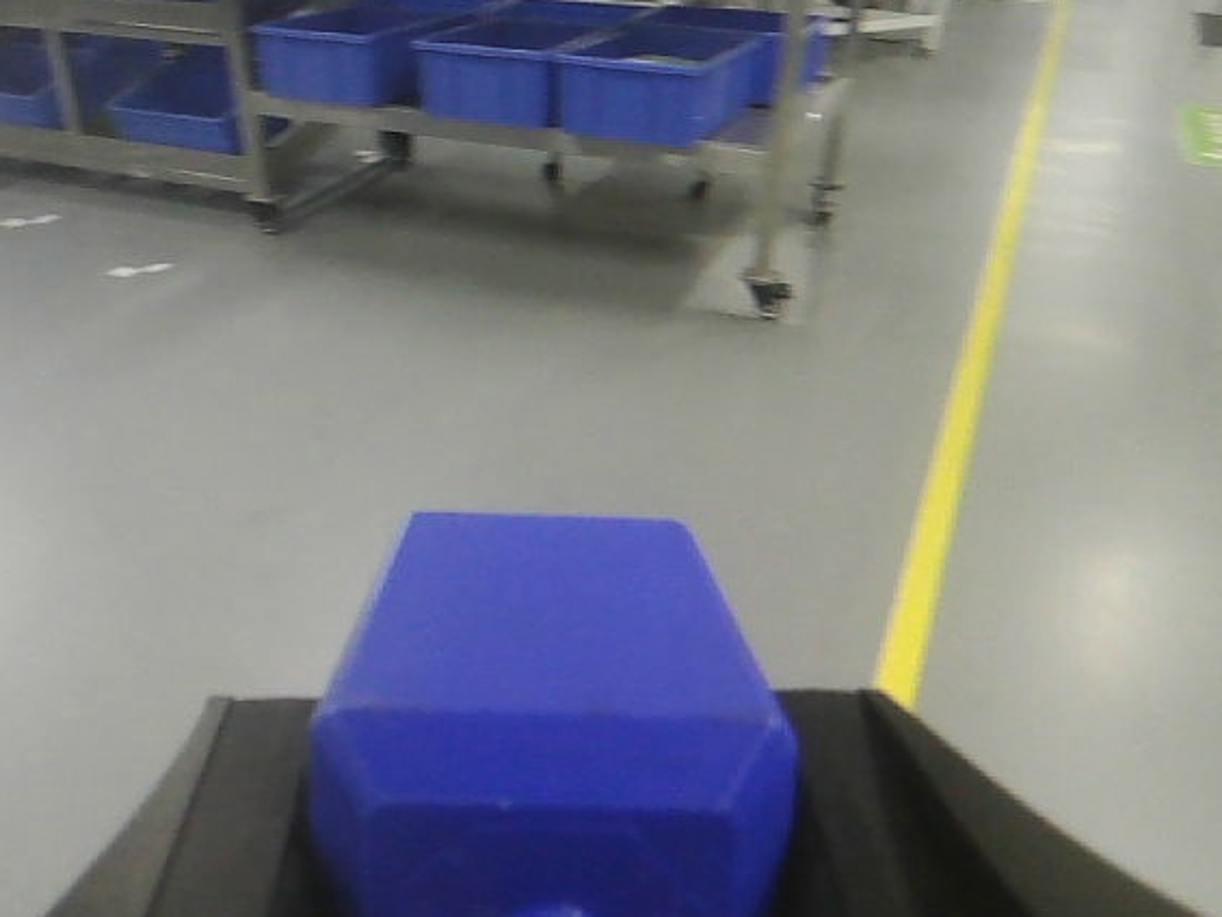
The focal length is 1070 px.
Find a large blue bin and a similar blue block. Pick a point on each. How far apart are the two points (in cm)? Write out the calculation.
Large blue bin: pixel (649, 83), depth ≈ 237.7 cm
Similar blue block: pixel (554, 747), depth ≈ 9.2 cm
Gap across the image ≈ 92.0 cm
Depth gap = 237.7 − 9.2 = 228.5 cm
Straight-line distance = √(gap across the image² + depth gap²) = √(92.0² + 228.5²) = 246.3 cm
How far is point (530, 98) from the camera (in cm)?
253.0
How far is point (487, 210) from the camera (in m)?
3.306
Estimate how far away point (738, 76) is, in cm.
259.5
